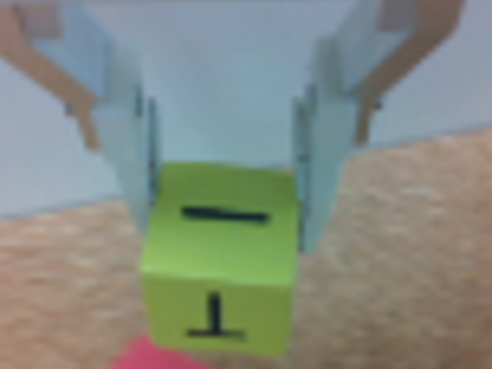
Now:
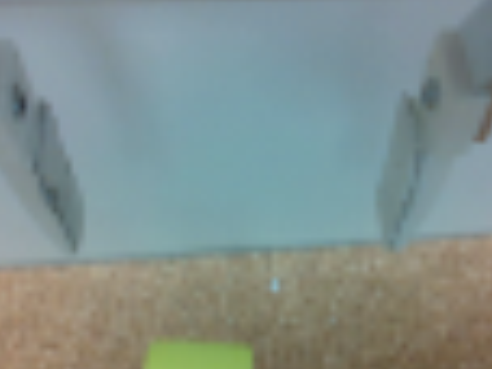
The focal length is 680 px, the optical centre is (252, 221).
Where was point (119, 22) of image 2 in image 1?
out of view
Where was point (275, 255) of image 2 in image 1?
out of view
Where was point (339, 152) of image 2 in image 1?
out of view
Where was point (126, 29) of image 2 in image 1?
out of view
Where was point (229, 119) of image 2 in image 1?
out of view
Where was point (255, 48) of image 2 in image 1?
out of view
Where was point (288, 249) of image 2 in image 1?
out of view
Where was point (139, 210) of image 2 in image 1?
out of view
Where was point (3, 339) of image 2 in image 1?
out of view
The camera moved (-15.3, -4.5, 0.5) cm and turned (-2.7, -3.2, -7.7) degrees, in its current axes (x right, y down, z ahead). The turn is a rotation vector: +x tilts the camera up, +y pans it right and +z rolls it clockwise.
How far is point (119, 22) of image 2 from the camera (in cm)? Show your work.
Match in image 1: out of view, so can't triangulate
Estimated depth ≈ 23.4 cm
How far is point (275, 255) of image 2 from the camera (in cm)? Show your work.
Match in image 1: out of view, so can't triangulate
Estimated depth ≈ 33.4 cm
